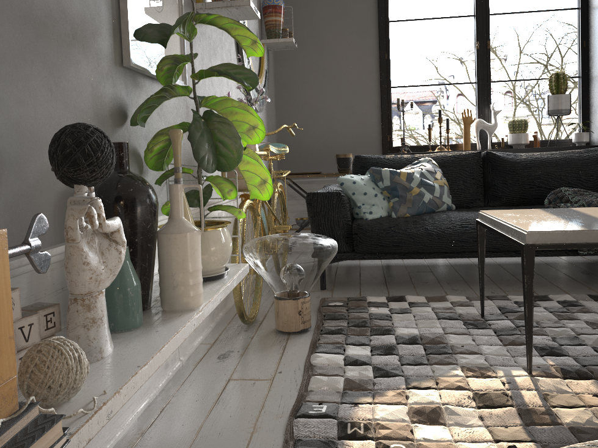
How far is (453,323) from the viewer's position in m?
2.46

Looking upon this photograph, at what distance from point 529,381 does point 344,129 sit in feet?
10.6

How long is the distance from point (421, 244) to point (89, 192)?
225cm

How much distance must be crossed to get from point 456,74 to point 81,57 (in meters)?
35.4

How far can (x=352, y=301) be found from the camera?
285 centimetres

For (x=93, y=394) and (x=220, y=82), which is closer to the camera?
(x=93, y=394)

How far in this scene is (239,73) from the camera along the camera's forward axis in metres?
1.74

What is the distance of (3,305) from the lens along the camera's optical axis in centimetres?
71

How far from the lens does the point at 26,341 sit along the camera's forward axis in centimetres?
102

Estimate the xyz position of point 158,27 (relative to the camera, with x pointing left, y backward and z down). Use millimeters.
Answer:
(418, -1577, -585)

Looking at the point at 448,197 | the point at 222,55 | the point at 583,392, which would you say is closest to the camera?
the point at 583,392

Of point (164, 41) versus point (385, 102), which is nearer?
point (164, 41)

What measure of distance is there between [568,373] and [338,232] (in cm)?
154

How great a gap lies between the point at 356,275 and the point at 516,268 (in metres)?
1.06

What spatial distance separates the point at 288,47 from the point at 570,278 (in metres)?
2.64

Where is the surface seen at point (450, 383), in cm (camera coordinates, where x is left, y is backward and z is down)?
(-50, -182, 52)

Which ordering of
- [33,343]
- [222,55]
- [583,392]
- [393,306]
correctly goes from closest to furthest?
[33,343]
[583,392]
[393,306]
[222,55]

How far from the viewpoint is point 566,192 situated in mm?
3234

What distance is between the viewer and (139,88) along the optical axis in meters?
1.80

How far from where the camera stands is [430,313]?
102 inches

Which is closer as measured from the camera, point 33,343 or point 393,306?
point 33,343

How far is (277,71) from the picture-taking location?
4.73 metres

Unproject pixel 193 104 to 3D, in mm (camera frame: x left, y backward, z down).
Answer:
(476, -2414, -542)
